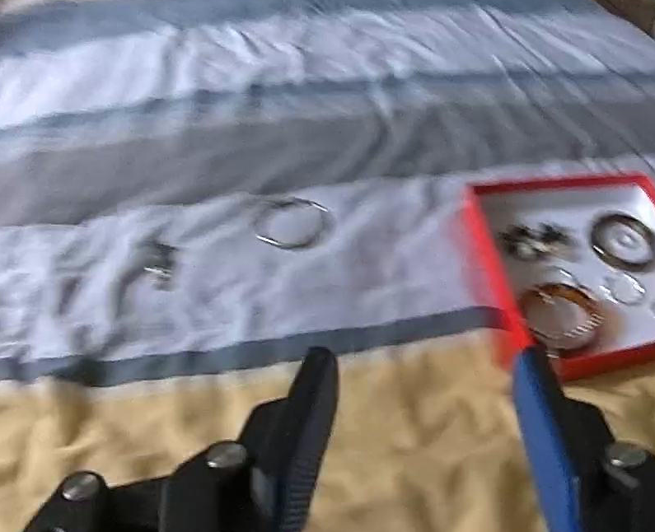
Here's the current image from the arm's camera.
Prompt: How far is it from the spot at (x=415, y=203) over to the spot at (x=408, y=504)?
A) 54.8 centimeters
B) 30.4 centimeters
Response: B) 30.4 centimeters

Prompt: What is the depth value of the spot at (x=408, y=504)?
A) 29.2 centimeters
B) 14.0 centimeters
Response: A) 29.2 centimeters

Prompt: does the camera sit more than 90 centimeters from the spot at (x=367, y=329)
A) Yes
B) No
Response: B) No

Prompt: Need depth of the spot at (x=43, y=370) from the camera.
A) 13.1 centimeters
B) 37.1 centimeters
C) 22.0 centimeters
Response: B) 37.1 centimeters

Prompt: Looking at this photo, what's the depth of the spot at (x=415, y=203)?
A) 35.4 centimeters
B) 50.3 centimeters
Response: B) 50.3 centimeters

